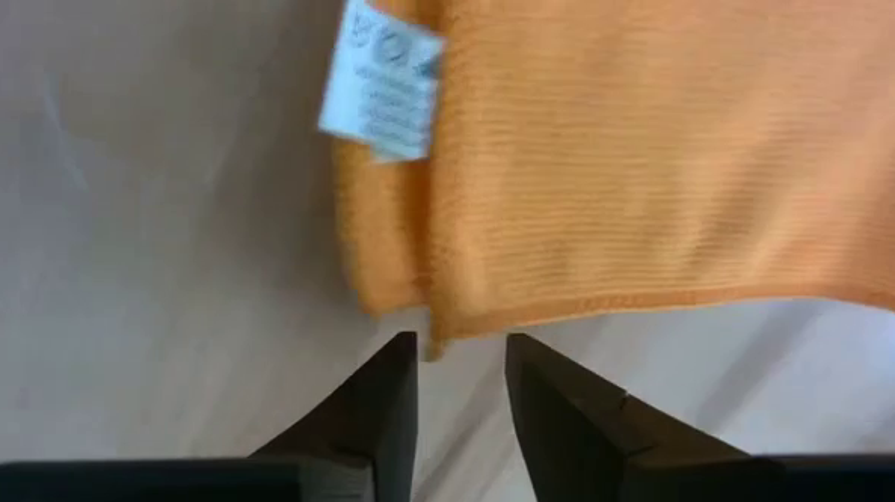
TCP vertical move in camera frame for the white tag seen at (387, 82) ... up
